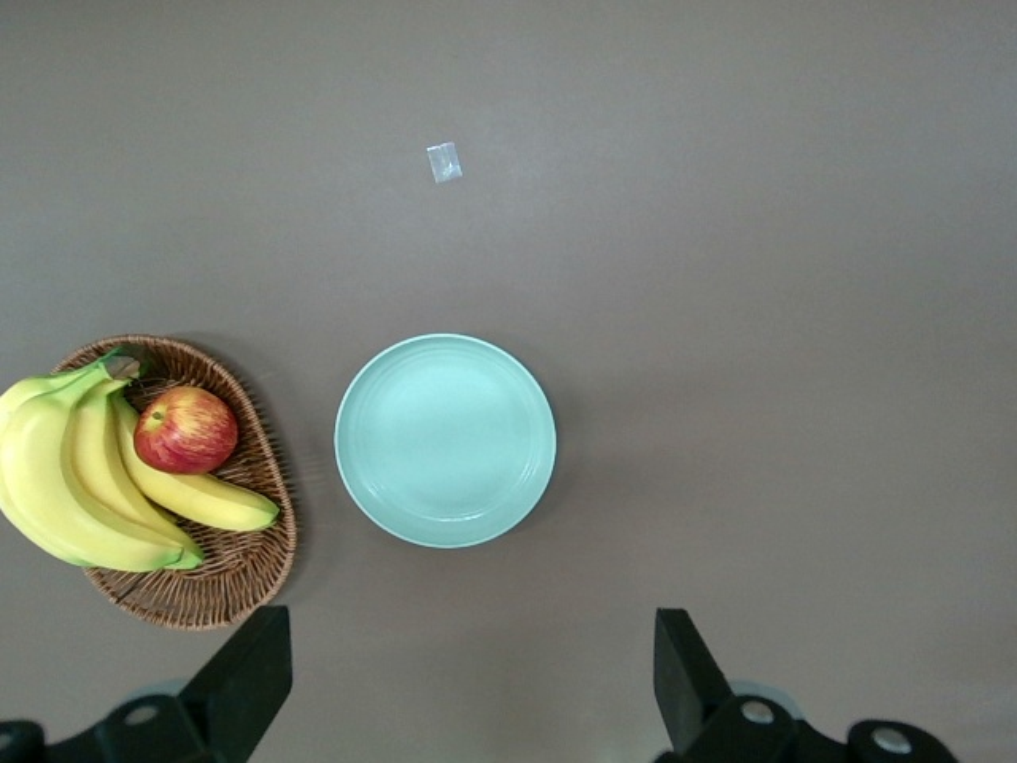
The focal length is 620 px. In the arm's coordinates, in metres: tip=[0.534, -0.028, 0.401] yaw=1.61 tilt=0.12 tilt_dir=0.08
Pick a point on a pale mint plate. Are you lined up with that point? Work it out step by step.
Pale mint plate: at (447, 441)
Where the gripper would land: (499, 365)
Gap right in the picture ≈ -0.050 m
Gap up in the picture ≈ -0.070 m
Picture right, in the arm's axes = (cos(yaw), sin(yaw)) = (cos(1.61), sin(1.61)) = (-0.039, 0.999)
Picture up, in the arm's axes = (-sin(yaw), cos(yaw)) = (-0.999, -0.039)
Move = gap right × picture right + gap up × picture up = -0.050 × (-0.039, 0.999) + (-0.070) × (-0.999, -0.039) = (0.072, -0.047) m
Target = tip + move = (0.534, -0.028) + (0.072, -0.047) = (0.606, -0.075) m
Length of the move = √(0.072² + (-0.047)²) = 0.086 m
Lined up (within 0.02 m)? 0.086 ≥ 0.02, so no
